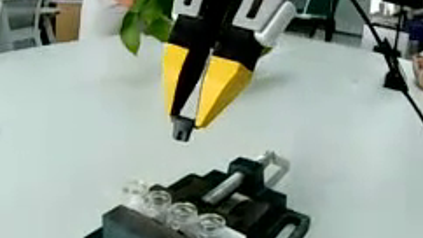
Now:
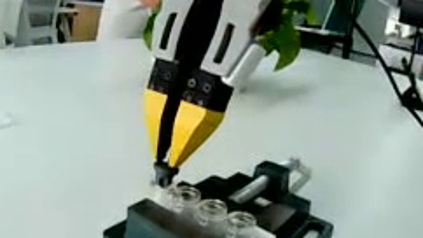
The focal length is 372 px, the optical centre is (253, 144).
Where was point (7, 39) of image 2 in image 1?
out of view
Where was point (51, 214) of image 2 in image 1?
[34, 223]
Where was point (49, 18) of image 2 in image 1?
[31, 19]
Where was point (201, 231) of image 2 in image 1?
[174, 235]
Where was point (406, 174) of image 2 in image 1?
[388, 159]
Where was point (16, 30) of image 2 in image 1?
out of view
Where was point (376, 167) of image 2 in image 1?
[358, 153]
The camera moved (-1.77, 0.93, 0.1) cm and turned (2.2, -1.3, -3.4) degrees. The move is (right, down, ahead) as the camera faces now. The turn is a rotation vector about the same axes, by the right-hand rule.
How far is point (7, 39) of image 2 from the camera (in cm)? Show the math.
Same point in image 1: out of view, so can't triangulate
Depth by eye ~ 91.8 cm
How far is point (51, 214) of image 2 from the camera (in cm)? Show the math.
Same point in image 1: (34, 223)
Lens distortion: too large to triangulate
Depth by eye ~ 28.4 cm
